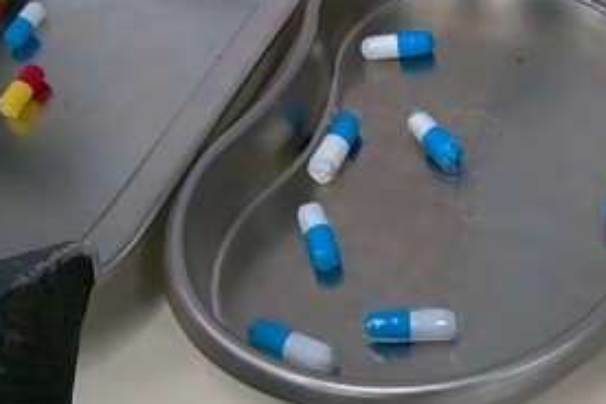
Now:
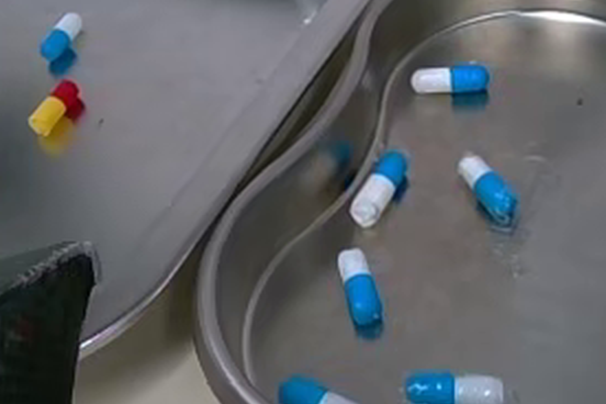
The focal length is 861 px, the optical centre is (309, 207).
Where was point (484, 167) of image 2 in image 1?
[430, 123]
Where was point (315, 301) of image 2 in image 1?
[278, 253]
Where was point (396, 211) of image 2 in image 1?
[351, 168]
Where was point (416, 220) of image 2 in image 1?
[370, 175]
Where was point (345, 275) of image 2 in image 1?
[305, 227]
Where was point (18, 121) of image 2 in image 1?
out of view
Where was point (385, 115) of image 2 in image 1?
[337, 81]
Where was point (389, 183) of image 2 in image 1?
[344, 142]
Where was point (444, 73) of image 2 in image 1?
[392, 40]
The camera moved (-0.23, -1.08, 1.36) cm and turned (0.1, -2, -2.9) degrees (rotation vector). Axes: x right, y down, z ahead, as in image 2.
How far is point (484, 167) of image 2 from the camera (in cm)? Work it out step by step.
Match in image 1: (430, 123)
Lens distortion: small
With the camera's turn undone = (430, 123) rotated by (-0.1, 2, 2.9) degrees = (465, 131)
Shift in y = 131 - 167 = -36 px
Pixels from centre = 131 - 207 = -76 px
Depth = (focal length × move down - pixels from centre × move ahead) / shift = (861 × (-1.08) - (-76) × 1.36) / (-36) = (-929.88 - (-103.36)) / (-36) = -826.52 / (-36) = 23.0 cm
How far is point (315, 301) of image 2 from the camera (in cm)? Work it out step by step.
Match in image 1: (278, 253)
Lens distortion: small
With the camera's turn undone = (278, 253) rotated by (-0.1, 2, 2.9) degrees = (306, 254)
Shift in y = 254 - 301 = -47 px
Pixels from centre = 254 - 207 = 47 px
Depth = (focal length × move down - pixels from centre × move ahead) / shift = (861 × (-1.08) - 47 × 1.36) / (-47) = (-929.88 - 63.92) / (-47) = -993.8 / (-47) = 21.1 cm
